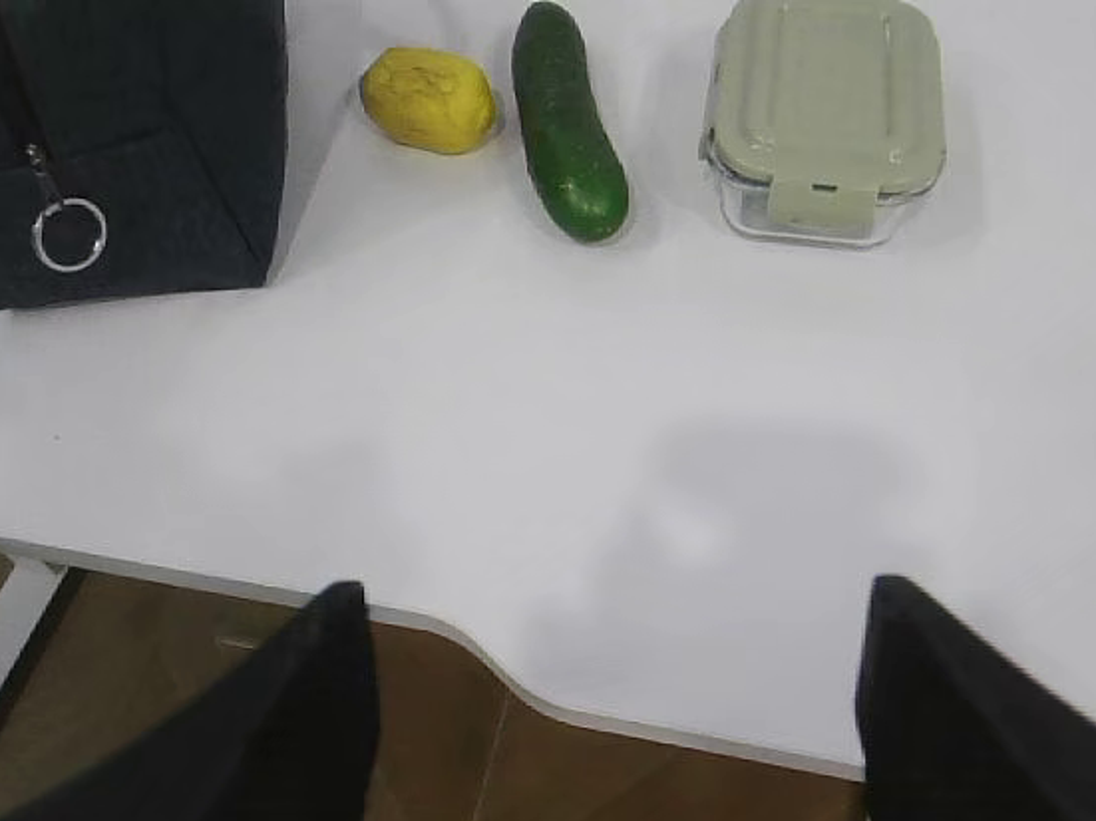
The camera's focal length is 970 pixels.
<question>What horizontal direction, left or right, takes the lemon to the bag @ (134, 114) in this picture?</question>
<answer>left</answer>
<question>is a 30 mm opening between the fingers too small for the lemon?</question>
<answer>yes</answer>
